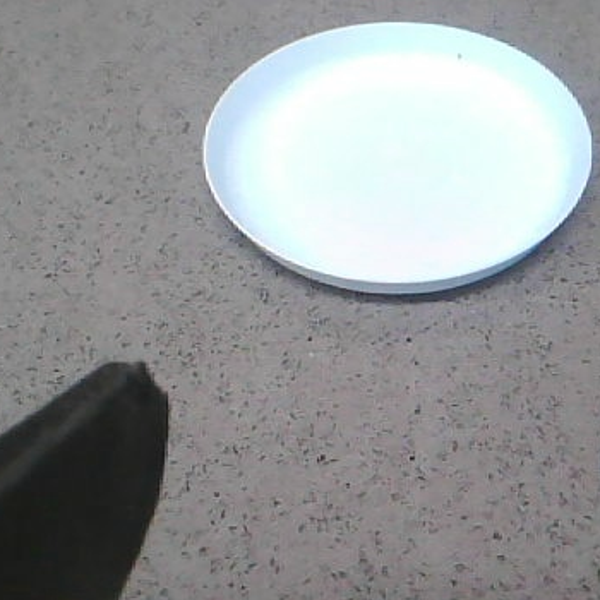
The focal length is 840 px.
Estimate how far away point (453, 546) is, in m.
0.289
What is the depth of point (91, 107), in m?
0.449
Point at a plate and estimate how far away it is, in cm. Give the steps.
Pixel: (396, 156)
Opposite edges: (204, 157), (590, 157)
Apparent size = 590 - 204 = 386 px
Real size ≈ 18.0 cm
Distance = focal length × real size / apparent size = 840 × 18.0 / 386 = 39.2 cm
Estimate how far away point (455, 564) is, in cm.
28.5
